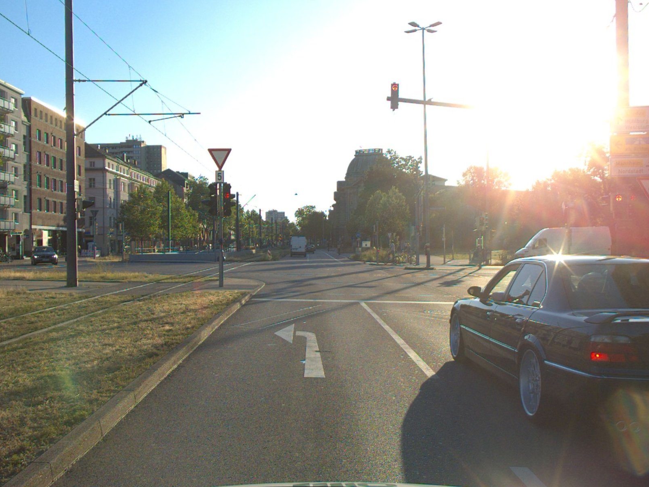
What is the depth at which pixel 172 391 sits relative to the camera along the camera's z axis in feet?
21.8

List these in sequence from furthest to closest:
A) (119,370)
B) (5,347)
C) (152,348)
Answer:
(5,347) > (152,348) > (119,370)

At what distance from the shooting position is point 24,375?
708 centimetres

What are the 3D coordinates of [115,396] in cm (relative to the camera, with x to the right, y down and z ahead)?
(-190, 133, 593)

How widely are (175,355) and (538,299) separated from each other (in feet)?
14.4

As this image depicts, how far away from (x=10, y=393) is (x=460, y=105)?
19.0 metres

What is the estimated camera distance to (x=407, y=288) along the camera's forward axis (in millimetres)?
23020

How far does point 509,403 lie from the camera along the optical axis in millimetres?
6356

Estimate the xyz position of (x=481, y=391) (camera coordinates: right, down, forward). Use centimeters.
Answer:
(163, 146, 686)

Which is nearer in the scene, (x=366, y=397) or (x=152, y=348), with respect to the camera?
(x=366, y=397)

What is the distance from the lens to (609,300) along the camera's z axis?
17.8 feet

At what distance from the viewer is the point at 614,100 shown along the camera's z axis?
22920 millimetres

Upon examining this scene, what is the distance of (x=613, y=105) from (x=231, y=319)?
16.7m

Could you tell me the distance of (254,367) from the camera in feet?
26.4

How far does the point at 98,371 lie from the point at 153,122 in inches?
676

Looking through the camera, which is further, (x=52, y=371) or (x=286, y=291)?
(x=286, y=291)

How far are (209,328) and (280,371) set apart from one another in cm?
322

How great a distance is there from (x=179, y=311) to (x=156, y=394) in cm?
749

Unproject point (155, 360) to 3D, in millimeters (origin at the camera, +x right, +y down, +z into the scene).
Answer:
(-1988, 1318, 7680)

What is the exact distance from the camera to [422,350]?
31.4ft

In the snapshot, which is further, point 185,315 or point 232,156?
point 232,156

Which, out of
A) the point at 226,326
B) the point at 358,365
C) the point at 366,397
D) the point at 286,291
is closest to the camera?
the point at 366,397

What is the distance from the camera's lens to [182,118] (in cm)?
2290
